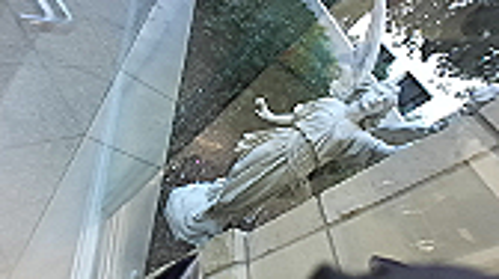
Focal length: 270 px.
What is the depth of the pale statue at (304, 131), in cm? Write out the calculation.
Actual size ≈ 101.0 cm
Edge pixels: (170, 199), (396, 86)
Size in pixels = √((396 − 170)² + (199 − 86)²) = 253 px
Distance from the camera = focal length × actual size ÷ size in pixels = 270 × 101.0 ÷ 253 = 107.8 cm
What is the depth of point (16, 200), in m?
1.292
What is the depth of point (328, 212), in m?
0.549
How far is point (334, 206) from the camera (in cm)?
55.5
